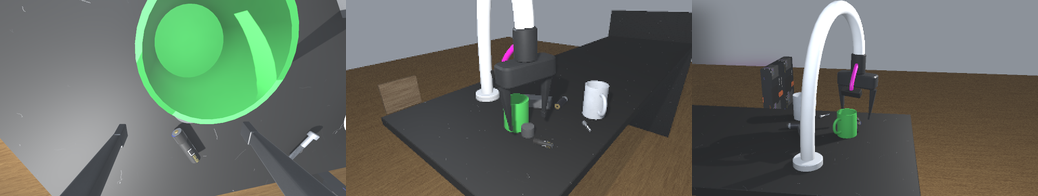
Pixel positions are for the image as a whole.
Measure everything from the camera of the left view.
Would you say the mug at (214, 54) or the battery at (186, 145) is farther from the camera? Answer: The battery
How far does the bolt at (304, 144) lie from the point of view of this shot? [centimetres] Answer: About 19.6 cm
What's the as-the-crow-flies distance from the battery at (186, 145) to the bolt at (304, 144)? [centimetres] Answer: About 15.7 cm
